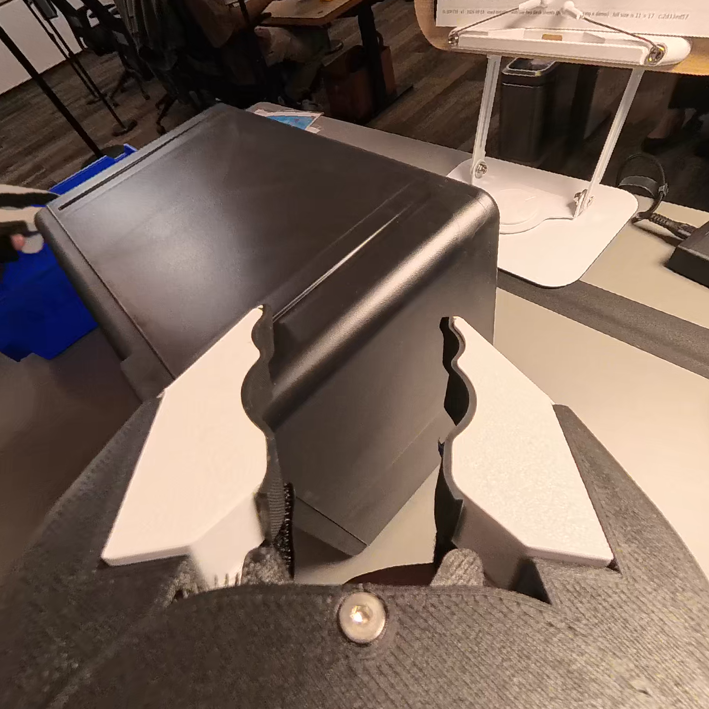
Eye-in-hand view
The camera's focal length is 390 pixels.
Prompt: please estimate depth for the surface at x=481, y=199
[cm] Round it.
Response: Depth: 17 cm.

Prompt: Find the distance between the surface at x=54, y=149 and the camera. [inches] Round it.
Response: Maybe 147 in.

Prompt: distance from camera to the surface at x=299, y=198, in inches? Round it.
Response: I'd estimate 8 in.

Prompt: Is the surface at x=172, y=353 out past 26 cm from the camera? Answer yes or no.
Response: No

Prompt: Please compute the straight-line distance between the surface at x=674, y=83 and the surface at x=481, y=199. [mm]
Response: Just about 2708 mm.

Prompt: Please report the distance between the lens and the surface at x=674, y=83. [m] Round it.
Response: Estimated at 1.93 m.

